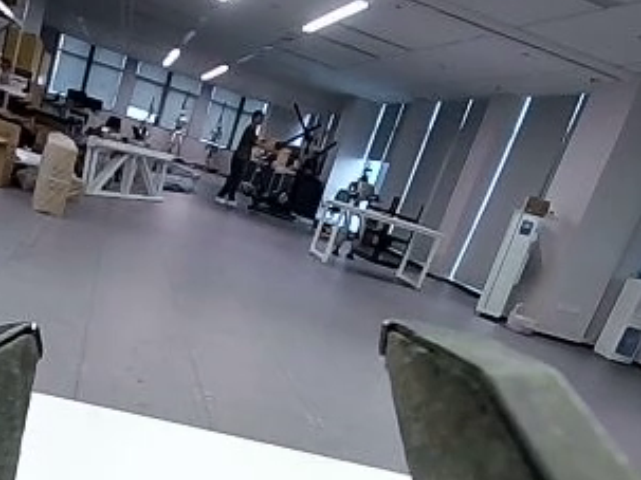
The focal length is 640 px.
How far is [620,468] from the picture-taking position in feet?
0.205

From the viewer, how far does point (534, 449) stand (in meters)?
0.064

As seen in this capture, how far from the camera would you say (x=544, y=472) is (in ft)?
0.201

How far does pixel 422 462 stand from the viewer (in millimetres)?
85

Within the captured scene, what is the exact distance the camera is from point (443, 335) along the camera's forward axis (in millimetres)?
87

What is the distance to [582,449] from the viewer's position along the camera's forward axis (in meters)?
0.064
